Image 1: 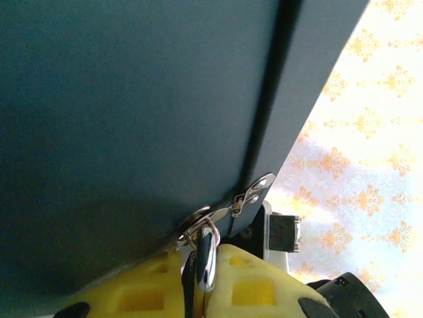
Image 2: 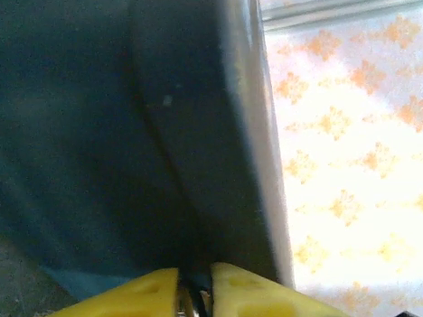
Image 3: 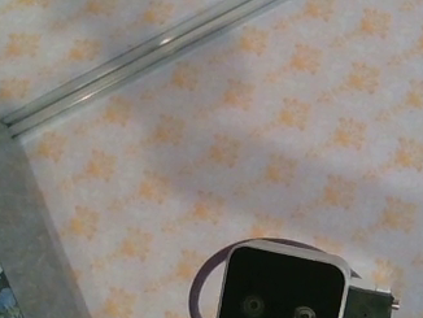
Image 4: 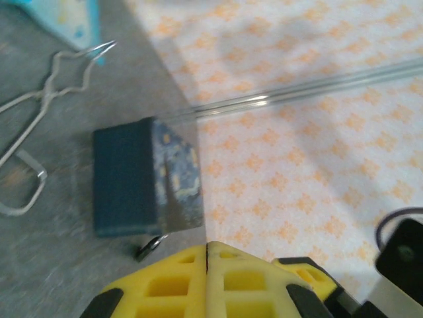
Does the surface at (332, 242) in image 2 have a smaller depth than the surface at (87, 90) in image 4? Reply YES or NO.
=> NO
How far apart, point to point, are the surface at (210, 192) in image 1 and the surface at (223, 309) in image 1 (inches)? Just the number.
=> 1.3
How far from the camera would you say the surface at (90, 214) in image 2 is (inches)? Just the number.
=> 3.6
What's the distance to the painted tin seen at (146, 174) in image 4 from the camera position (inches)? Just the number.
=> 10.5
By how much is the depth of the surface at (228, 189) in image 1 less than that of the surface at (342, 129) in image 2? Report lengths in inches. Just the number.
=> 20.0
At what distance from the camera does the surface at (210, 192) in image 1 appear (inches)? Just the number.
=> 3.4
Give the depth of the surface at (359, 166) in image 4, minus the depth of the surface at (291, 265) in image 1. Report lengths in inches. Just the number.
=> 6.7
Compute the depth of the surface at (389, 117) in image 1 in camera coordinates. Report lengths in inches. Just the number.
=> 21.4
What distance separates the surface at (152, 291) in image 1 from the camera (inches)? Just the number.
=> 2.7
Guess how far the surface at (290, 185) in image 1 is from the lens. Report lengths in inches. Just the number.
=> 21.5
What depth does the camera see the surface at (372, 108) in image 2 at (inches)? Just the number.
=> 23.4
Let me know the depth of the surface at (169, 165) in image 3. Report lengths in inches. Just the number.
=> 31.9
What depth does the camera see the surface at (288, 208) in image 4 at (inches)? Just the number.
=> 28.9
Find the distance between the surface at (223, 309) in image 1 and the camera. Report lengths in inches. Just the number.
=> 2.4
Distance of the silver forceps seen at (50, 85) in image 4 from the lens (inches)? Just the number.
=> 9.5
